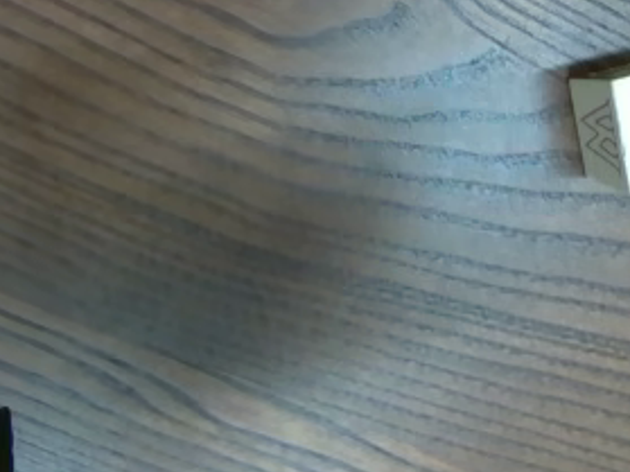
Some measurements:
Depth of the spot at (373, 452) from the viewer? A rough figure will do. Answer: Around 9in
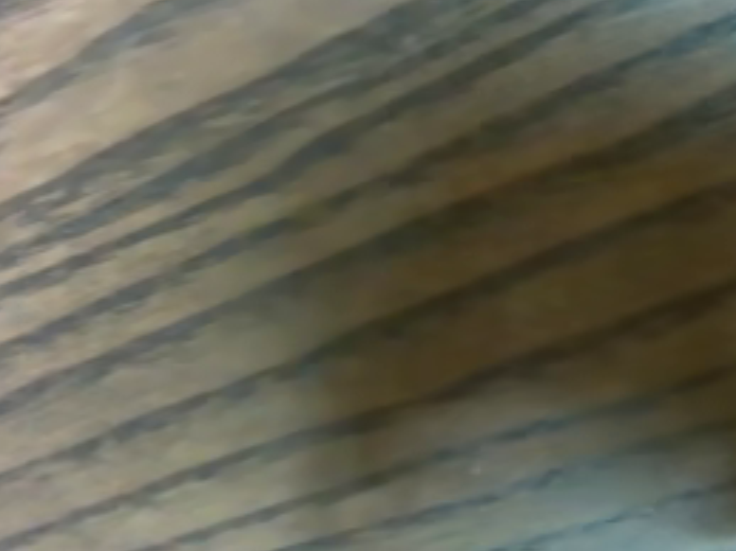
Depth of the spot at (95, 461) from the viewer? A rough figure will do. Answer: Around 5in
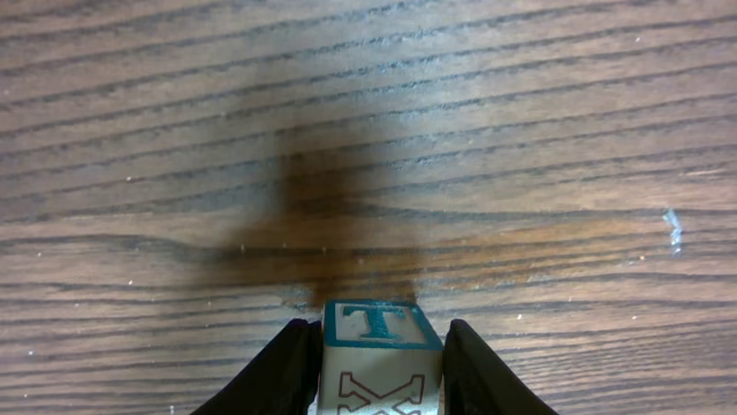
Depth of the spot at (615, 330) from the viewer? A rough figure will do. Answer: Around 5in
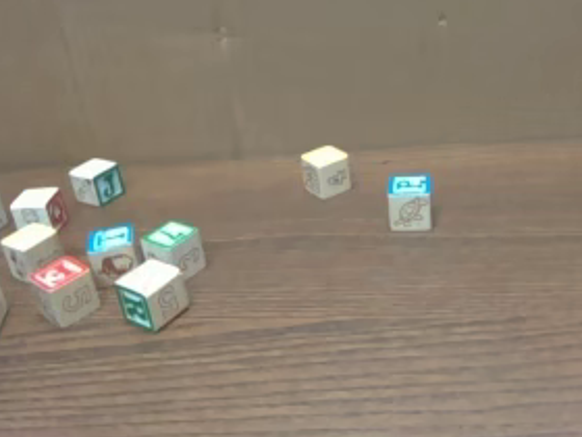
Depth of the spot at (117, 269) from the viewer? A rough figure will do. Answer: Around 18in
